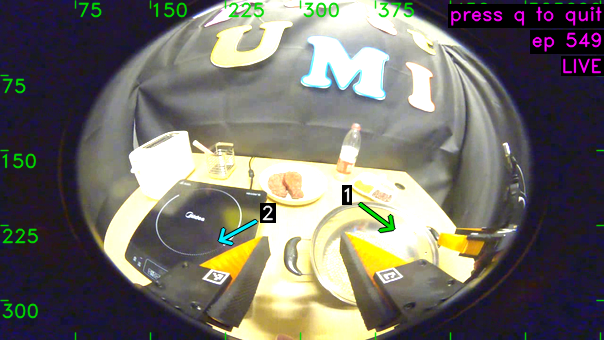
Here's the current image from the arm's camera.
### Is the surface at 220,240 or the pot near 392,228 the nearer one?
The surface at 220,240.

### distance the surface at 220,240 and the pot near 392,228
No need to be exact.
38 centimetres.

